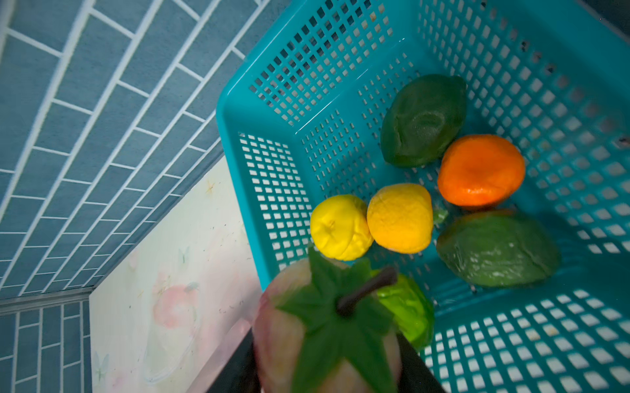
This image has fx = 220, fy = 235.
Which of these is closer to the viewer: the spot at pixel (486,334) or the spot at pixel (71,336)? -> spot at pixel (486,334)
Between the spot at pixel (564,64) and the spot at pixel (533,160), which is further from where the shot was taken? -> spot at pixel (533,160)
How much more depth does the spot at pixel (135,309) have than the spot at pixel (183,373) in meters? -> 0.123
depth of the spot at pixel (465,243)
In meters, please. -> 0.174
